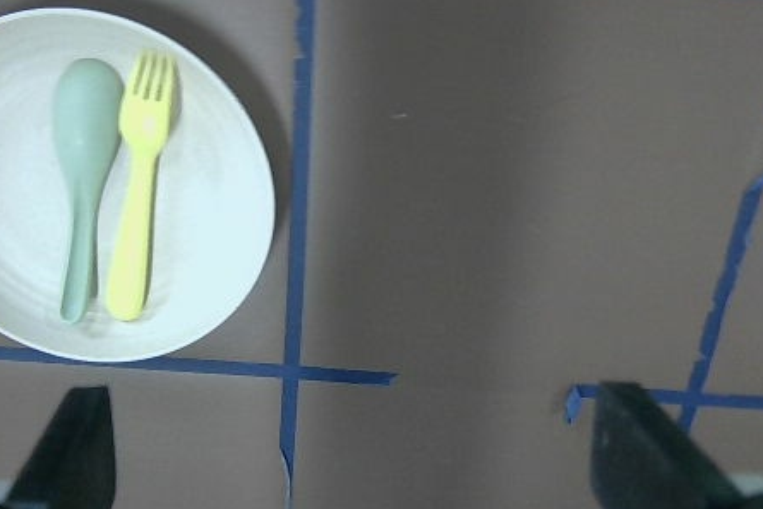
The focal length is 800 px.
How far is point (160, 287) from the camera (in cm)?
46.0
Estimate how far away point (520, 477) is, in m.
0.508
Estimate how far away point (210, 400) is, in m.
0.498
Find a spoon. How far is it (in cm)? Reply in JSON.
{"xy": [91, 88], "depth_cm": 40.9}
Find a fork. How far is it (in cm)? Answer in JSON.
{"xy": [148, 100], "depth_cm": 40.3}
